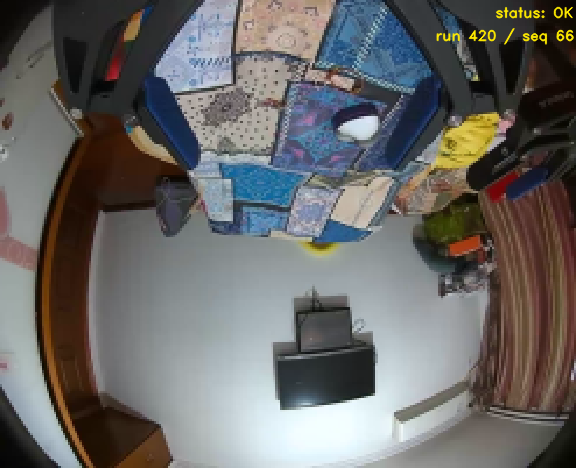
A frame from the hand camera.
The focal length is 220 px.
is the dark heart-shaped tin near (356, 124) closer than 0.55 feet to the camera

no

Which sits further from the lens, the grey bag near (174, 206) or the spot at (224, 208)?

the grey bag near (174, 206)

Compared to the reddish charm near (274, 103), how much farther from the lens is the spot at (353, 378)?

roughly 3.1 feet

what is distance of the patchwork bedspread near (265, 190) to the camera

roughly 2.6 feet

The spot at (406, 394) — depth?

roughly 4.5 feet

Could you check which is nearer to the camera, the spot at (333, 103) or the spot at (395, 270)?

the spot at (333, 103)

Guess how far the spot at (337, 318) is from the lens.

roughly 4.9 feet

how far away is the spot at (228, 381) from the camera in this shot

roughly 4.3 feet

